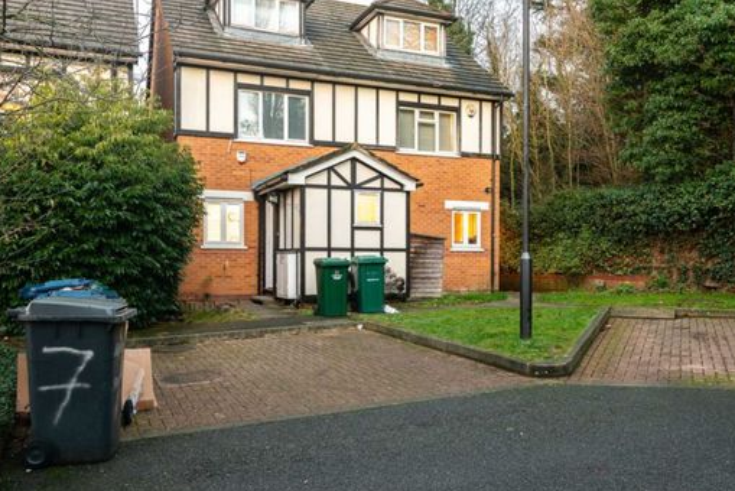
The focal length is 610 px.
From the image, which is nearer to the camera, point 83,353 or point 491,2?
point 83,353

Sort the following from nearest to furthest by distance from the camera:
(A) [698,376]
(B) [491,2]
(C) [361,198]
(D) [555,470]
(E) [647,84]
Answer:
(D) [555,470], (A) [698,376], (C) [361,198], (E) [647,84], (B) [491,2]

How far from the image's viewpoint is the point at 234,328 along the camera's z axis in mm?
10488

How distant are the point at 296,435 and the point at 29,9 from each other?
4084mm

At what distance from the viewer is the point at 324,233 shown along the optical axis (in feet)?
46.6

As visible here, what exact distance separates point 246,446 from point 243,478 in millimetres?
669

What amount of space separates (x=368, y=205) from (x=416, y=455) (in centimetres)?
1078

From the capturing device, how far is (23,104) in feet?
15.7

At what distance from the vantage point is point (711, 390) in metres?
6.35

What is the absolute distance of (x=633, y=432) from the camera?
4878 millimetres

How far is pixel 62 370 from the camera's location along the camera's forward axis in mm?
4292

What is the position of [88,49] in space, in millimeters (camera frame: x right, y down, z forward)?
(-2721, -1908, 5992)

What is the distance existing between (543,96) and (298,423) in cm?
2331

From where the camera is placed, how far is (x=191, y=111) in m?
15.2

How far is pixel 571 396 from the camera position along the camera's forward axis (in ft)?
20.0

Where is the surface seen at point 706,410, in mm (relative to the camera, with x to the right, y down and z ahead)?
(3074, 1500, 5524)

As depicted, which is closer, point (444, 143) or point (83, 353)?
point (83, 353)

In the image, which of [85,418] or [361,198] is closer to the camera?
[85,418]

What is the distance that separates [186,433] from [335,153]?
9.97m

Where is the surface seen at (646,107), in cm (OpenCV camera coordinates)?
(800, -395, 1773)

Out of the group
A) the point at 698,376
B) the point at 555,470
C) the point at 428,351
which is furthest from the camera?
the point at 428,351

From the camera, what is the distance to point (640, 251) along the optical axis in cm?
1777

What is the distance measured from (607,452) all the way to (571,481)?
2.35 ft
